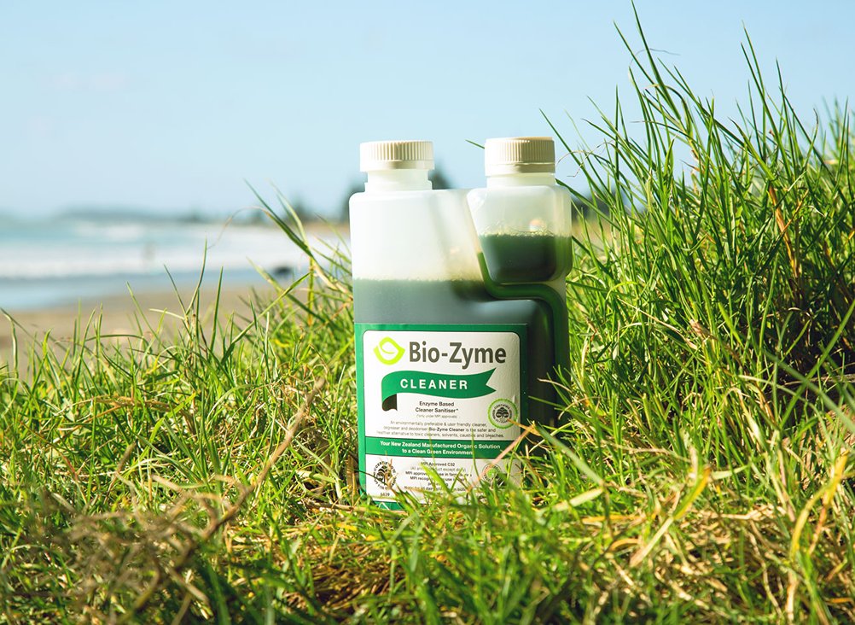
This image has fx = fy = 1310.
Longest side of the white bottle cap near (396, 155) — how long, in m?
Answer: Roughly 0.041 m.
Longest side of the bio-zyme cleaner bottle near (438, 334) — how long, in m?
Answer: Roughly 0.196 m.
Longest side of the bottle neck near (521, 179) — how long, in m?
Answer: Roughly 0.038 m.
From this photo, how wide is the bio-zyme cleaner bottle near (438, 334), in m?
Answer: Roughly 0.111 m.
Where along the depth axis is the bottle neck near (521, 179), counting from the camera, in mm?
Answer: Roughly 728 mm.
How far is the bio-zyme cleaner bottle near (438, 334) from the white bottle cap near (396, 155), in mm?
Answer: Roughly 102 mm.
